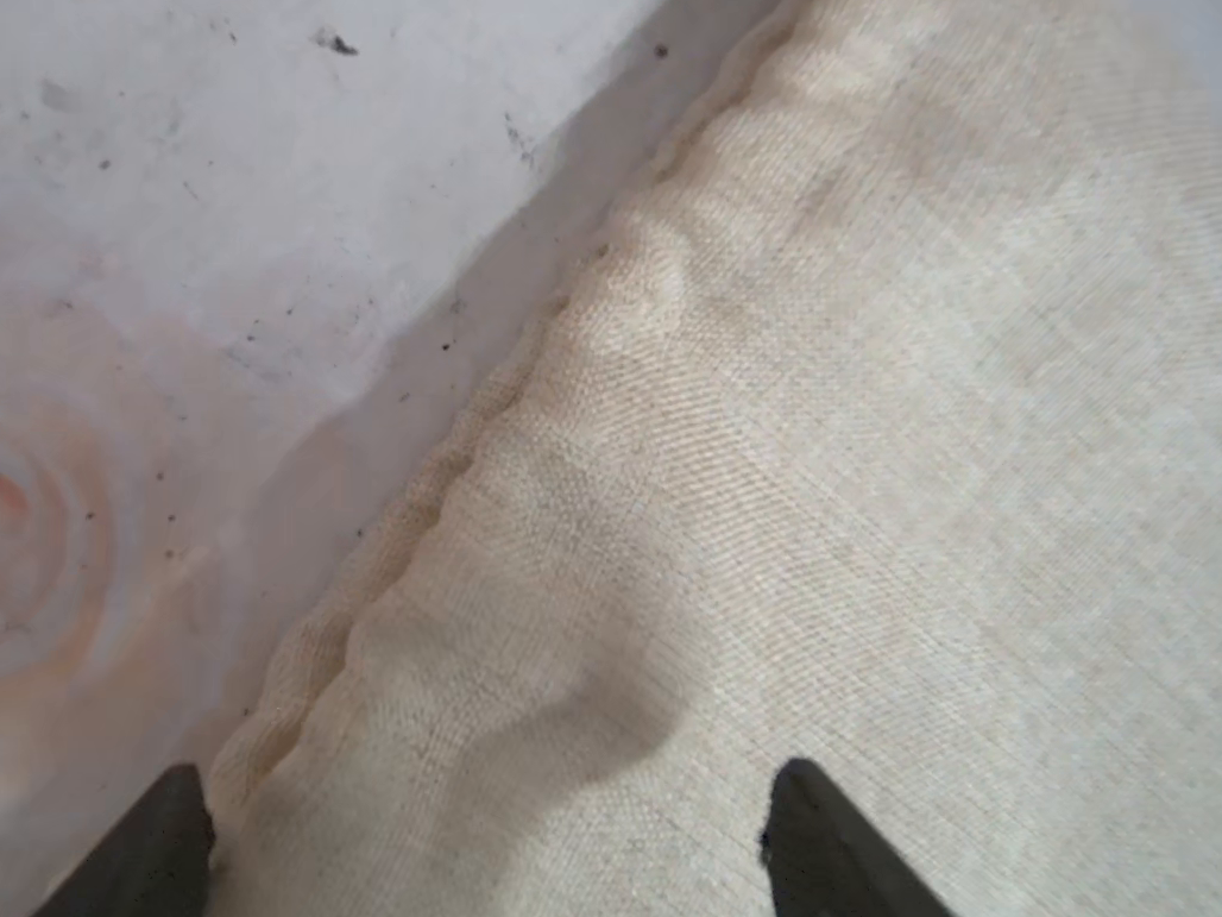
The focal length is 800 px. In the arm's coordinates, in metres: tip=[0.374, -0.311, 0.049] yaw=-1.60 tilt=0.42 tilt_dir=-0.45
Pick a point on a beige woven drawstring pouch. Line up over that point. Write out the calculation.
Beige woven drawstring pouch: at (956, 476)
Where the gripper would land: (483, 750)
Gap right in the picture ≈ 0.068 m
Gap up in the picture ≈ 0.034 m
Picture right, in the arm's axes = (cos(yaw), sin(yaw)) = (cos(-1.60), sin(-1.60)) = (-0.029, -1.000)
Picture up, in the arm's axes = (-sin(yaw), cos(yaw)) = (1.000, -0.029)
Move = gap right * picture right + gap up * picture up = 0.068 * (-0.029, -1.000) + 0.034 * (1.000, -0.029) = (0.032, -0.069) m
New position = tip + move = (0.374, -0.311) + (0.032, -0.069) = (0.406, -0.380) m
Length of the move = sqrt(0.032^2 + (-0.069)^2) = 0.076 m
Already lined up (within 0.02 m)? 0.076 >= 0.02, so no
